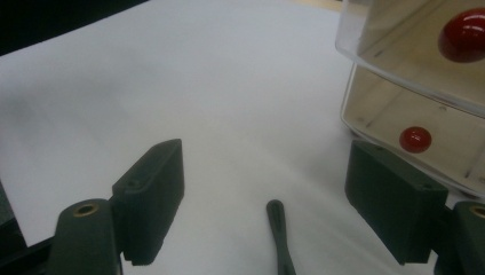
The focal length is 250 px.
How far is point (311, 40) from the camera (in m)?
0.365
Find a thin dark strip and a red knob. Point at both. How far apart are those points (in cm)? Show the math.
Thin dark strip: pixel (277, 228), depth ≈ 18.5 cm
Red knob: pixel (414, 139), depth ≈ 15.7 cm
Offset across the image ≈ 10.7 cm
Depth offset = 18.5 - 15.7 = 2.8 cm
Distance = sqrt(offset across the image^2 + depth offset^2) = sqrt(10.7^2 + 2.8^2) = 11.1 cm
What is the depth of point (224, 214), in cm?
19.9
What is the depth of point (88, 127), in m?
0.281
